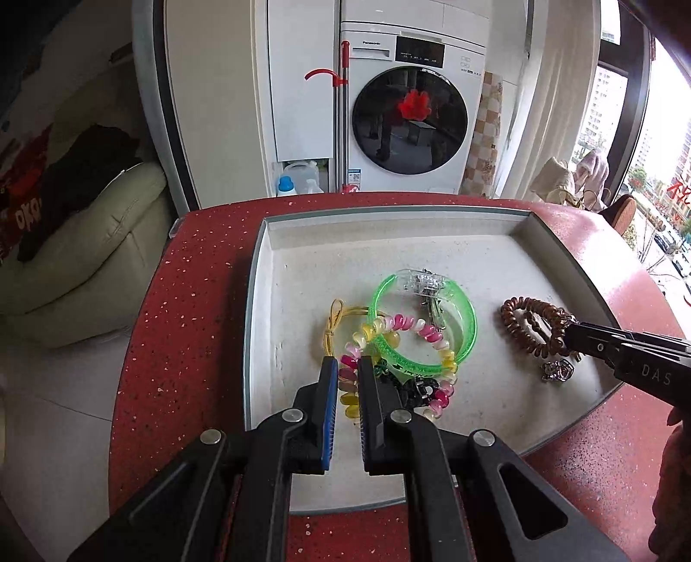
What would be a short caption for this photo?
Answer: Gripper over a tray of colourful bracelets and hair ties
How far is the surface at (293, 327) from where the picture was taken?
Answer: 18.2 cm.
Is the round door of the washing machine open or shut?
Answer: The washing machine's round door is shut.
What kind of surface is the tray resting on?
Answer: It is resting on a red, speckled tabletop.
Camera distance of the grey tray at (258, 276)?
Answer: 17.6 cm.
